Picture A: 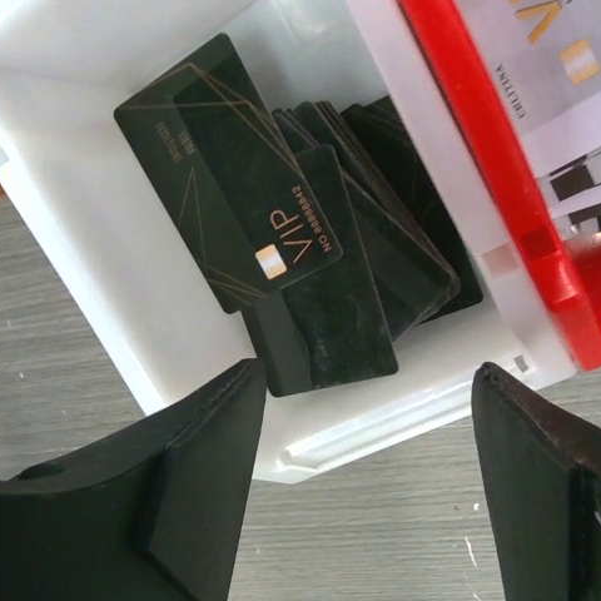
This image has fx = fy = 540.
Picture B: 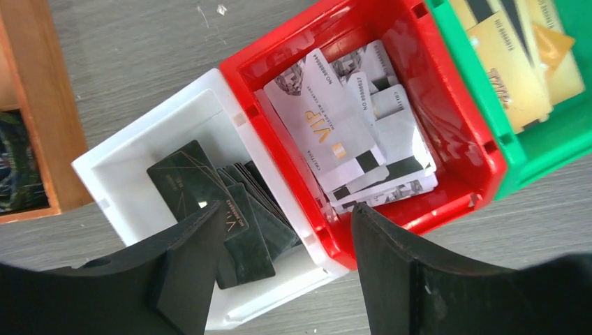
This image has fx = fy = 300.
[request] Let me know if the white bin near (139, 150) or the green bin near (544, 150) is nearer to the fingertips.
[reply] the white bin
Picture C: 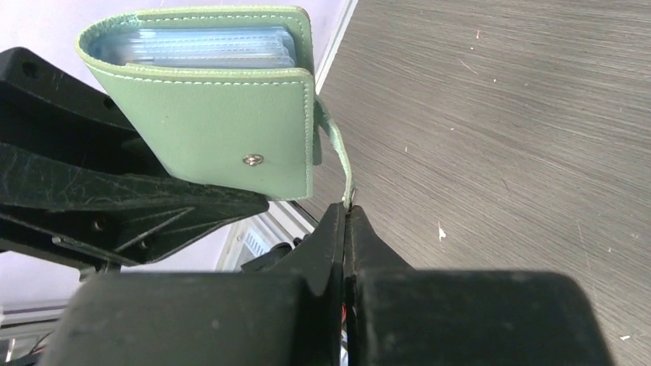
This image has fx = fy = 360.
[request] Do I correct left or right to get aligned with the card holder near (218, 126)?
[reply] left
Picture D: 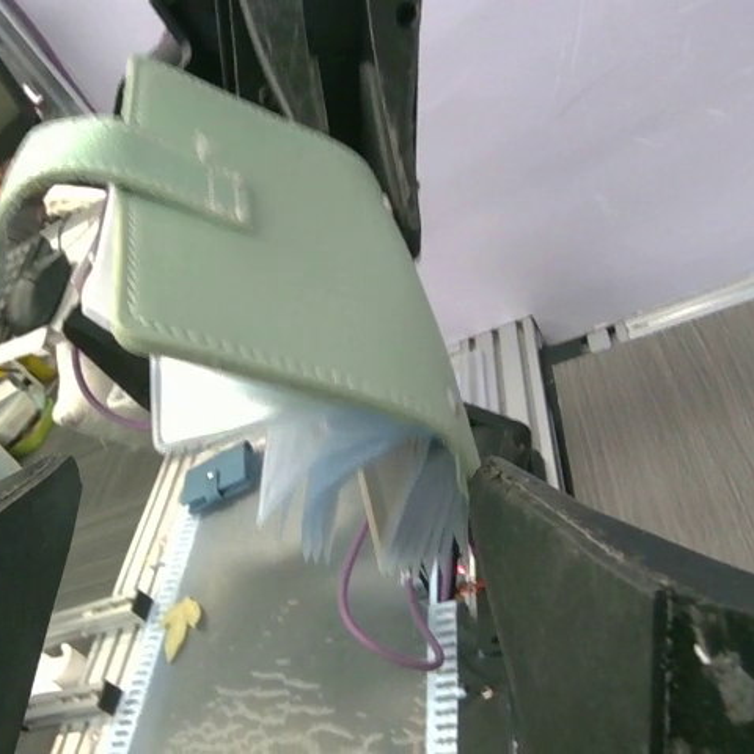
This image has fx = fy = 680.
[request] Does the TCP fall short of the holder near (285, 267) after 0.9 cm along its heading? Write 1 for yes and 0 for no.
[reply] 1
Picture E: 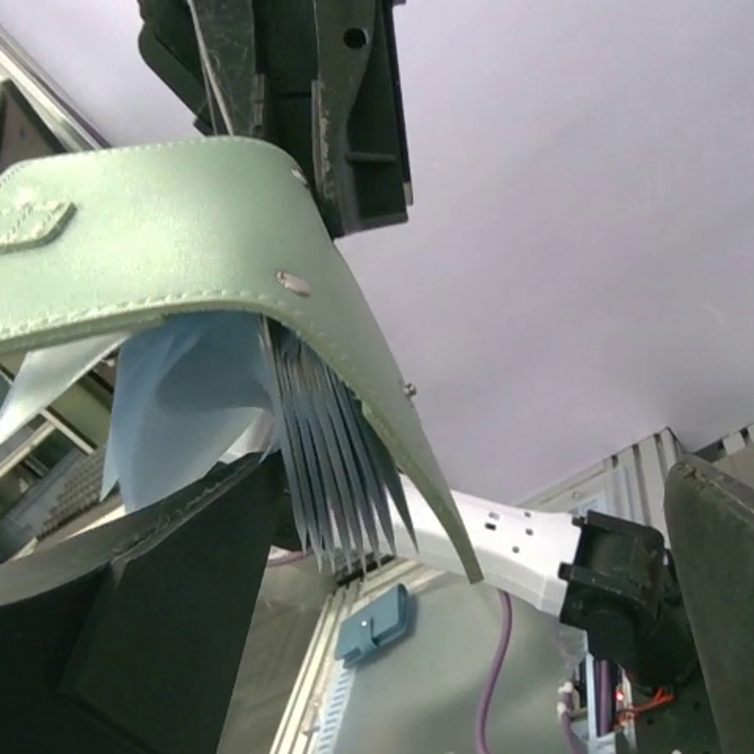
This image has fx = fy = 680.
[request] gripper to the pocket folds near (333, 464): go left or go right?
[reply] left
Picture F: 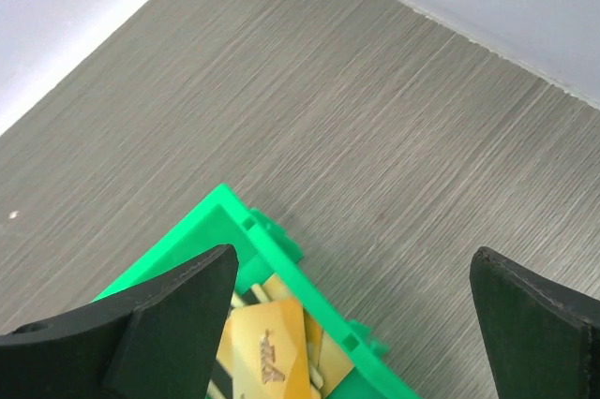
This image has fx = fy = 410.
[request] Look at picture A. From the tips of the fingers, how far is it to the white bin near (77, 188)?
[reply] 10.5 cm
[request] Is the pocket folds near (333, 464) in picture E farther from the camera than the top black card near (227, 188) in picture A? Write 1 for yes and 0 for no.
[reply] 0
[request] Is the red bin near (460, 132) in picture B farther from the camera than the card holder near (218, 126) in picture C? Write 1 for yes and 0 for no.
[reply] 1
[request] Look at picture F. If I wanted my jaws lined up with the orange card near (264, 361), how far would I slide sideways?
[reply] 5.7 cm to the left
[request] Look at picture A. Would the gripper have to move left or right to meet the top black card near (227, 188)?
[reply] left
